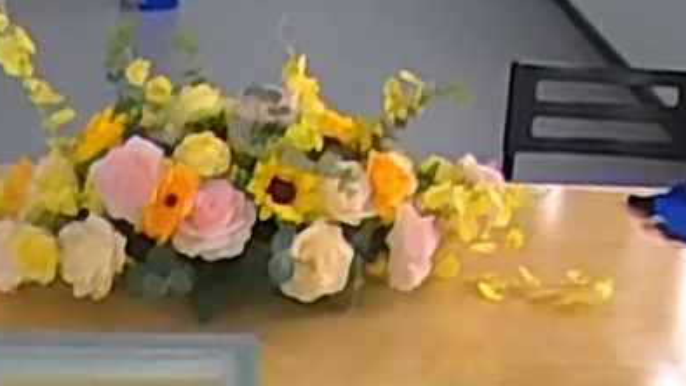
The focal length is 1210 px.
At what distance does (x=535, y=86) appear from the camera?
2.287 meters

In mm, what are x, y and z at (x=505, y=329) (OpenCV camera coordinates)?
(187, 157, 1396)

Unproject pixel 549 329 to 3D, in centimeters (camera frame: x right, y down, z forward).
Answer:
(23.9, 15.8, 140.7)

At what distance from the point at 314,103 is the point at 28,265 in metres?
0.371

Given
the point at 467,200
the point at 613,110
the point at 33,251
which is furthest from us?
the point at 613,110

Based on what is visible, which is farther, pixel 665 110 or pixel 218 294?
pixel 665 110

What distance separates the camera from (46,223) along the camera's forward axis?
1.350 m

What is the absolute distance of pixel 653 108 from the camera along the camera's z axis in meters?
2.390

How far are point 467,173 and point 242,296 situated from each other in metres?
0.318

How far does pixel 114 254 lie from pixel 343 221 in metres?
0.259

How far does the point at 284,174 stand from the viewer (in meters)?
1.328

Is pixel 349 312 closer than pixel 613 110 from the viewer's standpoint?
Yes

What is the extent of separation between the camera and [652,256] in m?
1.631

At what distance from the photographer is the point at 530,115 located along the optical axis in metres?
2.329

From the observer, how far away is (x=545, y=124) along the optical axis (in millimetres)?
2366

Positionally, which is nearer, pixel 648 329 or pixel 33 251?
pixel 33 251

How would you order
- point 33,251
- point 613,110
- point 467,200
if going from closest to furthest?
point 33,251 < point 467,200 < point 613,110

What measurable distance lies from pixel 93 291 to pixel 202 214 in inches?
5.96

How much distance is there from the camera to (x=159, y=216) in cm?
131.0

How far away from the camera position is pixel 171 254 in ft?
4.242

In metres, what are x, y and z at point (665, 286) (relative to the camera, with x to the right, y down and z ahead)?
(0.430, 0.124, 1.624)

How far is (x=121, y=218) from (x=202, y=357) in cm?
59.7

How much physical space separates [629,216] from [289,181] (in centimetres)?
57.7
